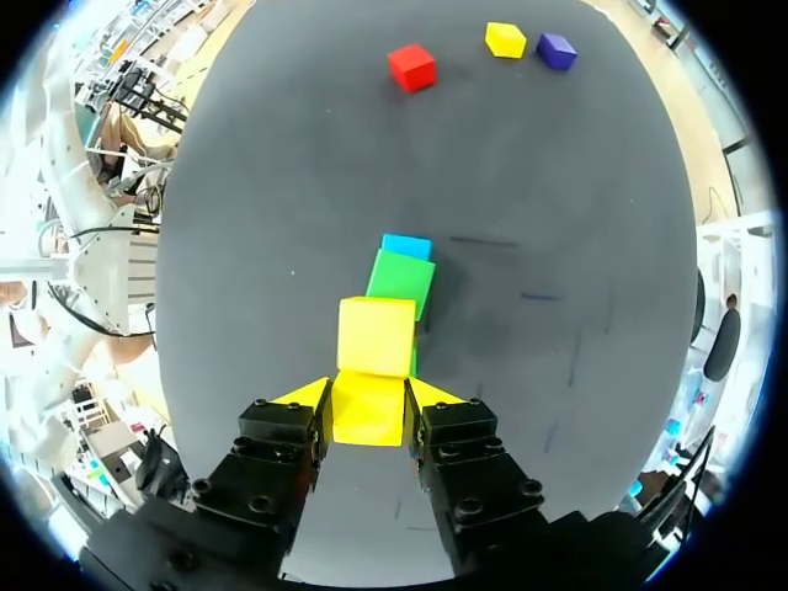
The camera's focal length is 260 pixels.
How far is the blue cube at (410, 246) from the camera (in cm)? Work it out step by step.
Actual size ≈ 3.0 cm
Edge pixels: (381, 241), (430, 250)
Size in pixels = √((430 − 381)² + (250 − 241)²) = 50 px
Distance from the camera = focal length × actual size ÷ size in pixels = 260 × 3.0 ÷ 50 = 15.6 cm
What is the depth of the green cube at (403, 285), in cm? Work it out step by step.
Actual size ≈ 2.9 cm
Edge pixels: (370, 276), (427, 292)
Size in pixels = √((427 − 370)² + (292 − 276)²) = 59 px
Distance from the camera = focal length × actual size ÷ size in pixels = 260 × 2.9 ÷ 59 = 12.8 cm
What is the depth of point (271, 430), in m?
0.061
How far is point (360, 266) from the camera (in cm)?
19.3
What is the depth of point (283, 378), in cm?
21.0
